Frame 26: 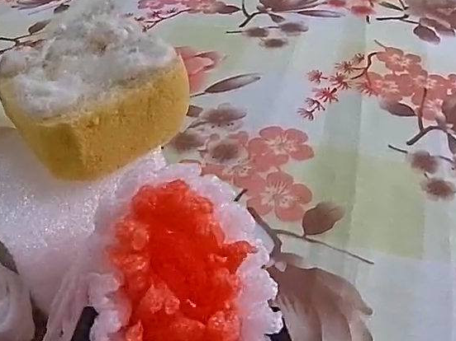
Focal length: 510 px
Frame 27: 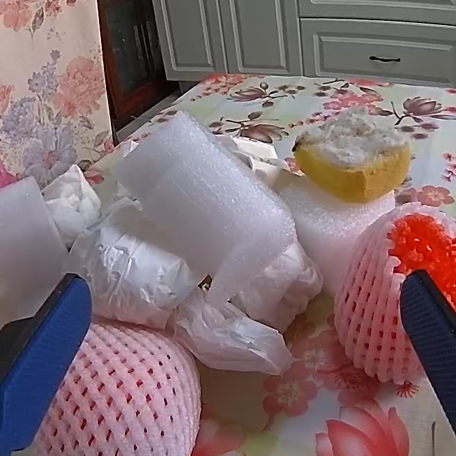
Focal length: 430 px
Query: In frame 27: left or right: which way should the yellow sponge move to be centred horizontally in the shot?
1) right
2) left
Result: 2) left
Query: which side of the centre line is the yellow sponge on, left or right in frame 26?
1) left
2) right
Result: 1) left
